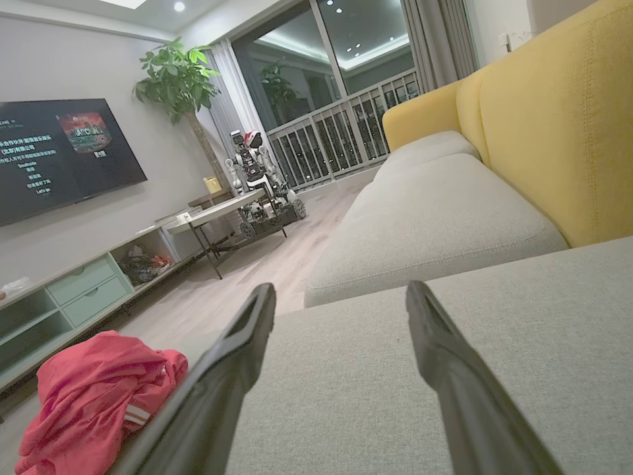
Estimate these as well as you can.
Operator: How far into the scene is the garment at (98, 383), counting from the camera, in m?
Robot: About 0.369 m
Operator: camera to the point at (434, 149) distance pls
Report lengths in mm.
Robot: About 1894 mm
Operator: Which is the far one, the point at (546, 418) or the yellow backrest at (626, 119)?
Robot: The yellow backrest at (626, 119)
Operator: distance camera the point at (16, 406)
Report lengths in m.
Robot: About 1.649 m
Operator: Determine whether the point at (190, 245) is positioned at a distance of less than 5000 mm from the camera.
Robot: Yes
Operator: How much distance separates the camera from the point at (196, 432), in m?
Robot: About 0.061 m
